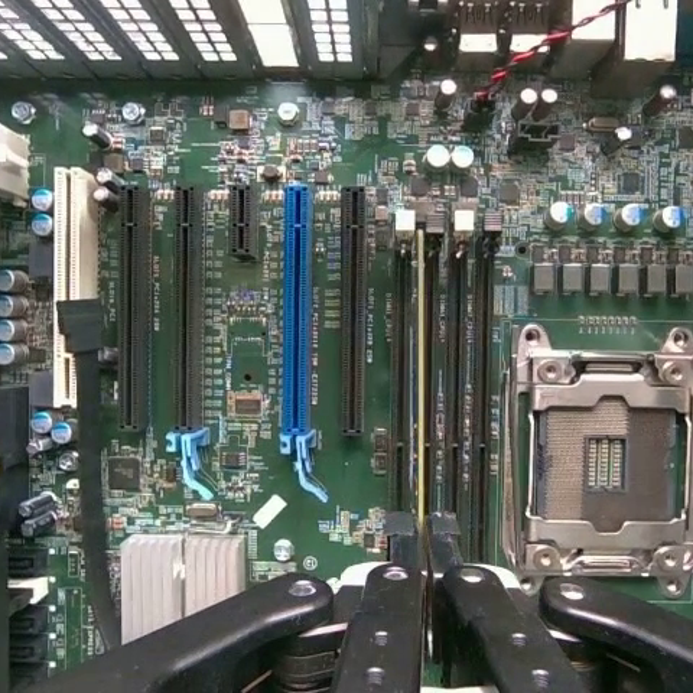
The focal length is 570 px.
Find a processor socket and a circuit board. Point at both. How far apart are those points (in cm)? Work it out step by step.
Processor socket: at (608, 439), depth ≈ 21.4 cm
Circuit board: at (364, 137), depth ≈ 21.5 cm
Offset in the image plane ≈ 14.7 cm
Depth offset = 21.5 - 21.4 = 0.1 cm
Straight-line distance = √(offset in the image plane² + depth offset²) = √(14.7² + 0.1²) = 14.7 cm
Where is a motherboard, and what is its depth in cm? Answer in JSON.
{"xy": [383, 296], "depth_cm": 21.6}
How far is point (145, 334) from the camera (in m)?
0.212
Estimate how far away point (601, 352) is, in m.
0.213
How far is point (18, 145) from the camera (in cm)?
20.7
